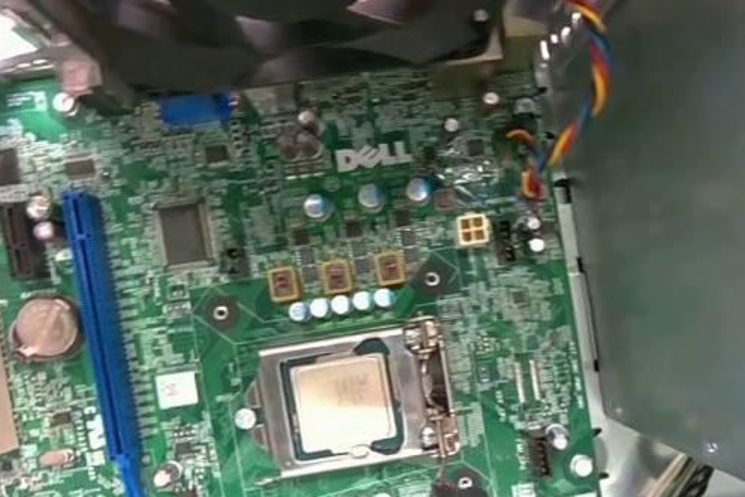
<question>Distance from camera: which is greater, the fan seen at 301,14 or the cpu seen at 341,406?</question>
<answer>The cpu is further away.</answer>
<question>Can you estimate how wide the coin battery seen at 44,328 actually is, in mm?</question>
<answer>Just about 23 mm.</answer>
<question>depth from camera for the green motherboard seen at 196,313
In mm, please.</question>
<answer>The green motherboard seen at 196,313 sits about 207 mm away.</answer>
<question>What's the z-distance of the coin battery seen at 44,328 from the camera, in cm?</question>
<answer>It's about 19.7 cm away.</answer>
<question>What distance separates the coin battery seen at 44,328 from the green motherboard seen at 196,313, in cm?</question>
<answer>Around 4.9 cm, point to point.</answer>
